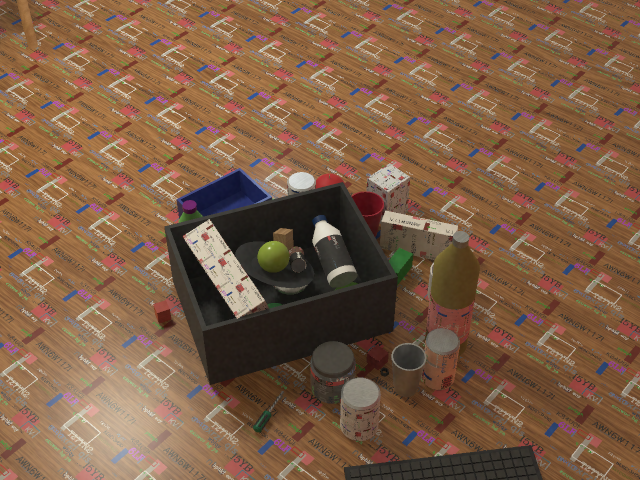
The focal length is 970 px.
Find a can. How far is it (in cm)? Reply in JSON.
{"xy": [360, 409], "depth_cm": 177.8}
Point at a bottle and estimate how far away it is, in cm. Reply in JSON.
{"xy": [454, 289], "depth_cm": 184.4}
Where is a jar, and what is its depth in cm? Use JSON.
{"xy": [331, 370], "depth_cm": 185.2}
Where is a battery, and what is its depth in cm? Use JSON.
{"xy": [297, 259], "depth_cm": 199.1}
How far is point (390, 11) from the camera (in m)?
2.914
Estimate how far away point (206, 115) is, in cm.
256.0
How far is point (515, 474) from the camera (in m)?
1.785
